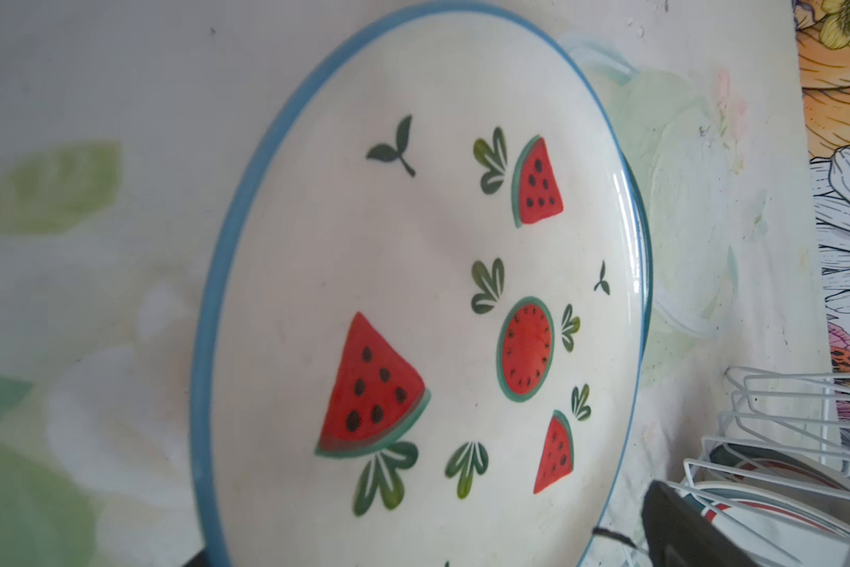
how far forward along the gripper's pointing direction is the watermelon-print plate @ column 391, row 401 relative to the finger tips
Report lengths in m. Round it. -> 0.04 meters.
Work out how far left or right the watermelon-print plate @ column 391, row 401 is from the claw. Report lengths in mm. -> Left by 29 millimeters.
